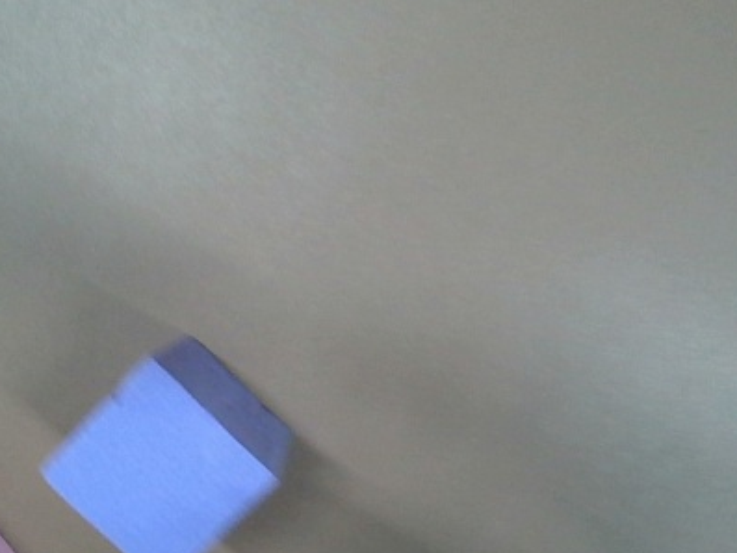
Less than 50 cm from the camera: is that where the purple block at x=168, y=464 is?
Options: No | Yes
Yes
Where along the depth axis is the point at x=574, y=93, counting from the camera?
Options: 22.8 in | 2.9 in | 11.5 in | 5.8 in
11.5 in
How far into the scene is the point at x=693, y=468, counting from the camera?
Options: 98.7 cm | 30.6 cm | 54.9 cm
30.6 cm
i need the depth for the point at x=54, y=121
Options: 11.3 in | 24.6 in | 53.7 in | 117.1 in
11.3 in
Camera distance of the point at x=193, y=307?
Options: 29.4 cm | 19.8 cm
29.4 cm
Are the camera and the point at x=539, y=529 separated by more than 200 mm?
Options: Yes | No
Yes
